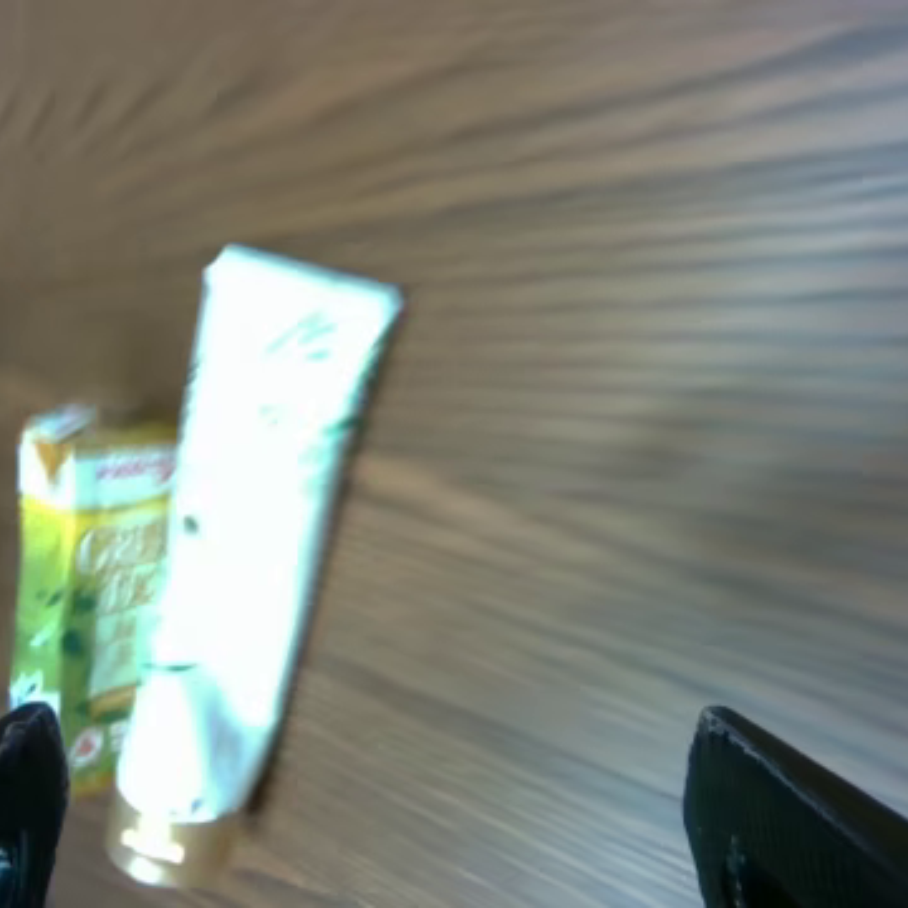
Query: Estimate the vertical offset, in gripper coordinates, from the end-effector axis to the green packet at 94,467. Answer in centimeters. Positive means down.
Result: 4.8
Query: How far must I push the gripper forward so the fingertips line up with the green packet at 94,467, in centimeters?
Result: 17.5
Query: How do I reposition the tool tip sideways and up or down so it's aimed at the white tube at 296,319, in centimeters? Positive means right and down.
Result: -2.4, -0.3
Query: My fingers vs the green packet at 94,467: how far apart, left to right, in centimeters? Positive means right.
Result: -9.4
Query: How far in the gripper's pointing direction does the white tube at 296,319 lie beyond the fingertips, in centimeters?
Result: 17.6
